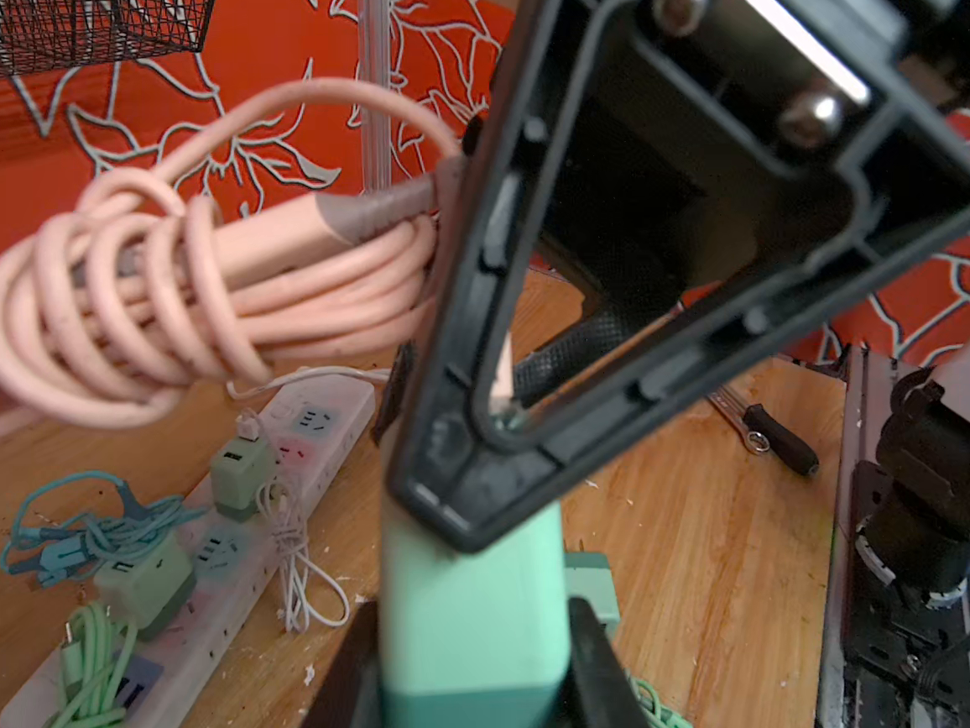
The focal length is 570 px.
Q1. How far forward of the tool tip is the power strip @ x=215, y=625, along the tool axis, in cm? Return JSON.
A1. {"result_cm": 16.4}

Q2. What is the lateral distance, with direction, from the gripper tips to the power strip @ x=215, y=625, in cm? Return JSON. Positive means right.
A2. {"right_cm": -15.4}

